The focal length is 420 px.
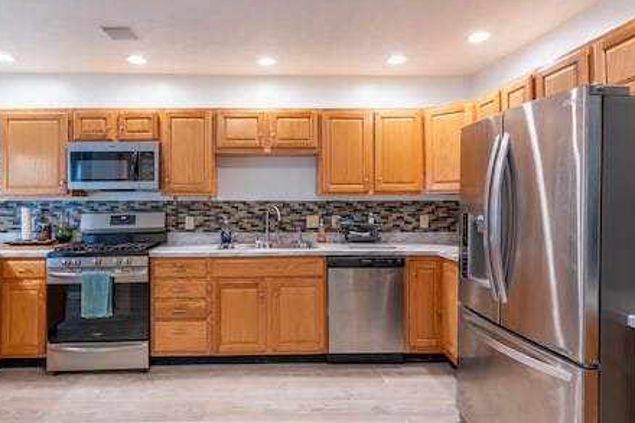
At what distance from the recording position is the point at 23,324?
2957 millimetres

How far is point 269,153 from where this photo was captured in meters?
3.77

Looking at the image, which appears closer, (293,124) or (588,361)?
(588,361)

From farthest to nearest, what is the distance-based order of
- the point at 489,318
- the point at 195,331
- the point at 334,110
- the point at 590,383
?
the point at 334,110, the point at 195,331, the point at 489,318, the point at 590,383

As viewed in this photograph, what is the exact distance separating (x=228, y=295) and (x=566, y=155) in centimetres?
242

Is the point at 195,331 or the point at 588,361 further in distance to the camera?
the point at 195,331

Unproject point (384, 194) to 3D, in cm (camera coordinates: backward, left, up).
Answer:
(-389, -59, 15)

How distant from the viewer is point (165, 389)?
279 centimetres

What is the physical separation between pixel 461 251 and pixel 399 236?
5.28 ft

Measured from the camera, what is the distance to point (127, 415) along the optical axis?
240 centimetres

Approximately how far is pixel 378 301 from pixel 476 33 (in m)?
2.09

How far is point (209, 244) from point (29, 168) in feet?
5.56

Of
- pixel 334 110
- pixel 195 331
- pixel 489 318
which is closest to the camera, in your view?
pixel 489 318

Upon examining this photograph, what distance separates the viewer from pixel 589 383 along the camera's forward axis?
1644 mm

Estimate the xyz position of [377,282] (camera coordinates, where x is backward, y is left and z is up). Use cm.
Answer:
(-341, -46, -57)

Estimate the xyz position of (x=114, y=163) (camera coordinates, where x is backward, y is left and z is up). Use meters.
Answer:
(-3.38, 1.73, 0.40)

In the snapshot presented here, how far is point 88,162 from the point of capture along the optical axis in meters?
3.35

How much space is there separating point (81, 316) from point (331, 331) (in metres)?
1.95

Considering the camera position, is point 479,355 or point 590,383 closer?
point 590,383

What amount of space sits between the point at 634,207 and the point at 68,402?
3162 millimetres

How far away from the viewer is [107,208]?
3675mm

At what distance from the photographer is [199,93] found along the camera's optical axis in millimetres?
3825

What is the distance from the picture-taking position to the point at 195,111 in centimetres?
358
